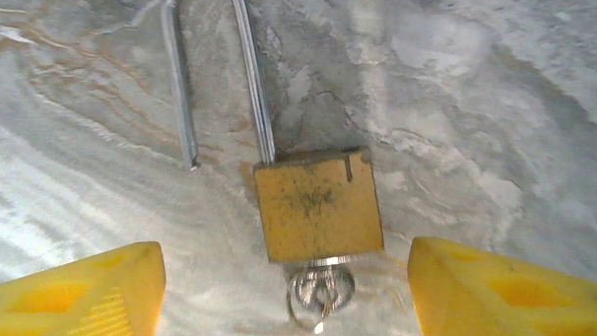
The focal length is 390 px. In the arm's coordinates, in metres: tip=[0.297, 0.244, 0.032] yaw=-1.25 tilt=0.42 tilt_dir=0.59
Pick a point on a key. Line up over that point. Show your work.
Key: at (320, 292)
Where the gripper would land: (289, 253)
Gap right in the image ~ 0.008 m
Gap up in the image ~ -0.017 m
Image right, in the arm's axes = (cos(yaw), sin(yaw)) = (cos(-1.25), sin(-1.25)) = (0.315, -0.949)
Image up, in the arm's axes = (-sin(yaw), cos(yaw)) = (0.949, 0.315)
Move = gap right * image right + gap up * image up = 0.008 * (0.315, -0.949) + (-0.017) * (0.949, 0.315) = (-0.014, -0.013) m
Target = tip + move = (0.297, 0.244) + (-0.014, -0.013) = (0.283, 0.231) m
Length of the move = sqrt((-0.014)**2 + (-0.013)**2) = 0.019 m
Already lined up (within 0.02 m)? 0.019 < 0.02, so yes
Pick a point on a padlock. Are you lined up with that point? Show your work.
Padlock: at (318, 205)
Where the gripper would land: (289, 253)
Gap right in the image ~ 0.007 m
Gap up in the image ~ 0.012 m
Image right, in the arm's axes = (cos(yaw), sin(yaw)) = (cos(-1.25), sin(-1.25)) = (0.315, -0.949)
Image up, in the arm's axes = (-sin(yaw), cos(yaw)) = (0.949, 0.315)
Move = gap right * image right + gap up * image up = 0.007 * (0.315, -0.949) + 0.012 * (0.949, 0.315) = (0.014, -0.003) m
Target = tip + move = (0.297, 0.244) + (0.014, -0.003) = (0.311, 0.241) m
Length of the move = sqrt(0.014**2 + (-0.003)**2) = 0.014 m
Lined up (within 0.02 m)? 0.014 < 0.02, so yes
